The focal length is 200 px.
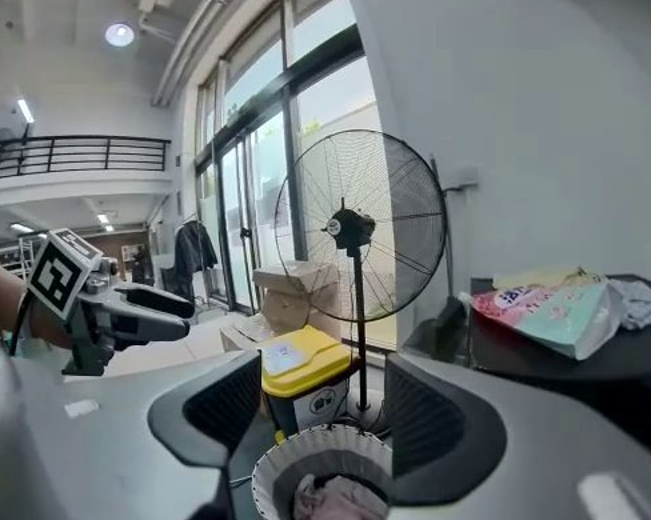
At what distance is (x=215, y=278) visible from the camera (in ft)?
10.499

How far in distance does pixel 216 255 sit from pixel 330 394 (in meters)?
2.763

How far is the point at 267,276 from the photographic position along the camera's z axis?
1342mm

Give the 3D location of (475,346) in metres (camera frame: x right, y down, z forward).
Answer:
(0.229, 0.132, 0.256)

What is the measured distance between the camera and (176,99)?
3.019m

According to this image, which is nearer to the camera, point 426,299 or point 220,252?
point 426,299

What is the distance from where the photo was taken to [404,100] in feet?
2.697

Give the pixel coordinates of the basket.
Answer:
(327, 455)

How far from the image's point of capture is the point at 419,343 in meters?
0.811

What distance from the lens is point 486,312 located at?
0.314 m

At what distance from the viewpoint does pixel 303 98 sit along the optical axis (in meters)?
1.587

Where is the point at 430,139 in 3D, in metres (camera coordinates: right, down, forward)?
(0.496, -0.564, 0.804)

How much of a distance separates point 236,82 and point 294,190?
2261 mm

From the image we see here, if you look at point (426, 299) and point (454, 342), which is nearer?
point (454, 342)

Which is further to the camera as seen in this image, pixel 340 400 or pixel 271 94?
pixel 271 94

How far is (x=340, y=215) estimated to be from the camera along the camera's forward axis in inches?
32.49

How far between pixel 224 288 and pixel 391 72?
3108 mm

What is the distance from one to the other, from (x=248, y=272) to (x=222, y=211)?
1048 mm
